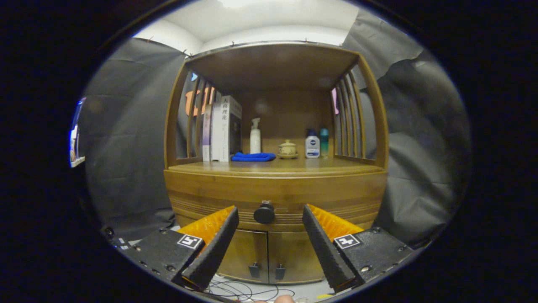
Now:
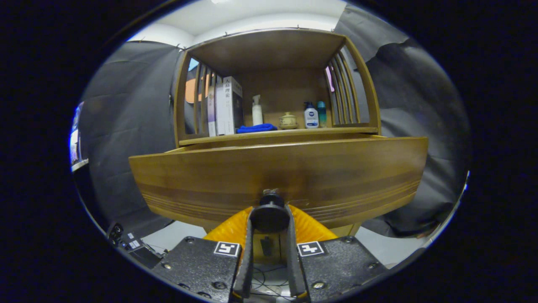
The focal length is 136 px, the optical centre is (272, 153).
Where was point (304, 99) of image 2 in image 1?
[307, 125]
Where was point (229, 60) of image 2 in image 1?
[230, 76]
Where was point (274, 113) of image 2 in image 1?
[274, 139]
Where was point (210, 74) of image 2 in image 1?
[209, 89]
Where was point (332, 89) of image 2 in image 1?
[337, 114]
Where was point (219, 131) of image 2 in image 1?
[213, 156]
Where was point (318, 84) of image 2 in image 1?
[322, 108]
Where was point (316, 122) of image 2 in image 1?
[317, 151]
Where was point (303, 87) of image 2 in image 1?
[306, 111]
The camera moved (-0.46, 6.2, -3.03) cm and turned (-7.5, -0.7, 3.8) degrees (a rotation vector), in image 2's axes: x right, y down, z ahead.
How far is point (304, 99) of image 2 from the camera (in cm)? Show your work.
Match in image 1: (307, 125)
Lens distortion: too large to triangulate
Depth by eye ≈ 58.9 cm
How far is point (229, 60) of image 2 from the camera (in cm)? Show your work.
Match in image 1: (230, 76)
Lens distortion: too large to triangulate
Depth by eye ≈ 41.3 cm
